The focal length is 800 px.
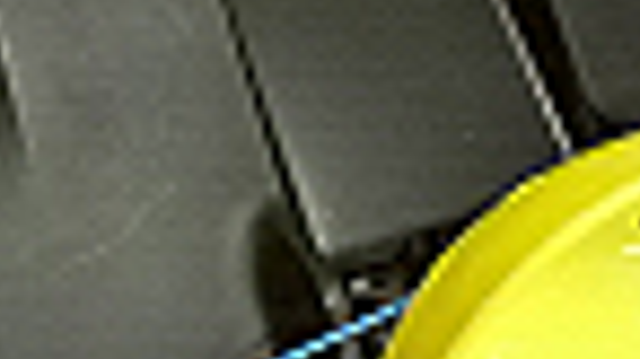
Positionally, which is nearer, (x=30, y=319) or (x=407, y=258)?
(x=30, y=319)

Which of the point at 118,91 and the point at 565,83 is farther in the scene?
the point at 565,83

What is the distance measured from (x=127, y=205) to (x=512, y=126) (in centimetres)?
24.6

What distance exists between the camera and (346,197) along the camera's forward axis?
475mm

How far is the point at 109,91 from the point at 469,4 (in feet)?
0.791

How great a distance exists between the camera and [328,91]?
486 millimetres

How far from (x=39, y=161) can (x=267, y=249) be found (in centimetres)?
12.7

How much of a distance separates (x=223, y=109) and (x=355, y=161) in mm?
94

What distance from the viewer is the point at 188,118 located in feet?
1.381

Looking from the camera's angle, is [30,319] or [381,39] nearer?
[30,319]

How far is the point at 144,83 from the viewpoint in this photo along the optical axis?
0.419 metres

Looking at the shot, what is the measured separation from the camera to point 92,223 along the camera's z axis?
0.401 m

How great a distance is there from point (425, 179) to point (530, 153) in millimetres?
71

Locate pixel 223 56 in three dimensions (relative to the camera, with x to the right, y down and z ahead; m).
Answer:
(-0.053, -0.068, 0.431)

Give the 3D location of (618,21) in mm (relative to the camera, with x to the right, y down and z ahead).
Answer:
(180, -97, 509)

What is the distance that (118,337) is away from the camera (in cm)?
39.4

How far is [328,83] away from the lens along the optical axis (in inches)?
19.19

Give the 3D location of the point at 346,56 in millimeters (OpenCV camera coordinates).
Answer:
(15, -76, 494)

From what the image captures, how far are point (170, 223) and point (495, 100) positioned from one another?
0.734ft

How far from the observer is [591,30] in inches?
19.83

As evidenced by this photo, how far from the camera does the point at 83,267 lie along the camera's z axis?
396mm
